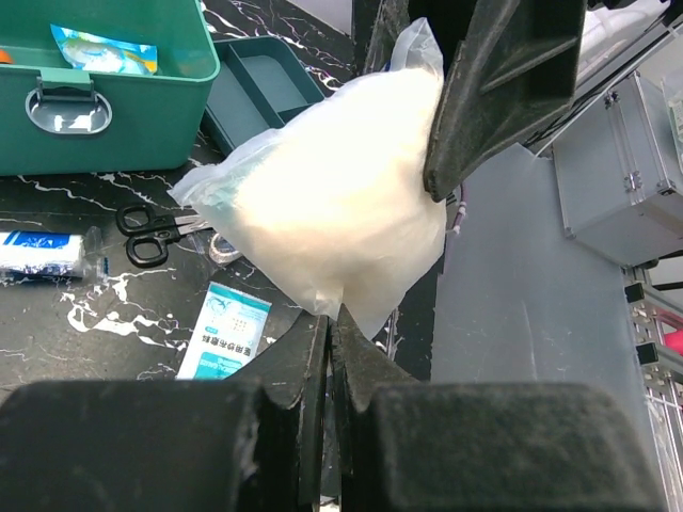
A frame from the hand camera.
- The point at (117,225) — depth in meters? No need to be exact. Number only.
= 0.36
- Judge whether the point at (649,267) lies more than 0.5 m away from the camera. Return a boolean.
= true
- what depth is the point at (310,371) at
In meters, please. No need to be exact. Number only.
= 0.08
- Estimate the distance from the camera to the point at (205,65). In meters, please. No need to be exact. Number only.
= 0.34
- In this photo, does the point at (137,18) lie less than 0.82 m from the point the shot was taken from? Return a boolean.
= true
